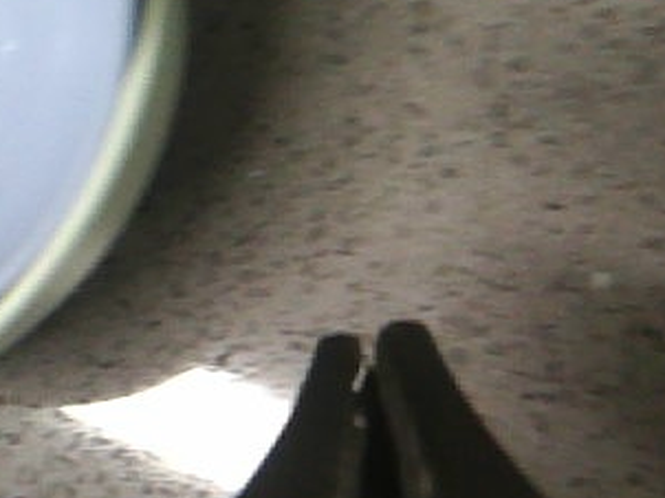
Input: I want to know how far the surface at (408, 199) is from the surface at (388, 338).
Output: Straight line: 9.3 cm.
Input: I want to know how far the surface at (122, 351) is from the surface at (648, 181).
Output: Straight line: 10.4 cm.
Input: I want to know how far the surface at (544, 432) is from the surface at (161, 225).
Output: Straight line: 8.1 cm.
